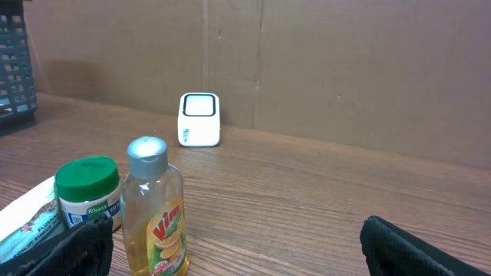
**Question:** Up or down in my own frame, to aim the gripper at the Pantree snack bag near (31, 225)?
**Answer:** down

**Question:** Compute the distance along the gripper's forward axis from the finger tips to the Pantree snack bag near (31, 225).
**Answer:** 5.1 in

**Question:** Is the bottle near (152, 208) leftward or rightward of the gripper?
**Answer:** left

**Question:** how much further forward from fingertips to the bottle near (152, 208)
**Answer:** 3.8 in

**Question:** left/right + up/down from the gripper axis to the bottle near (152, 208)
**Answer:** 3.1 in to the left, 2.9 in down

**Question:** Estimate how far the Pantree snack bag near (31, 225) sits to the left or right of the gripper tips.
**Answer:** 9.1 in to the left

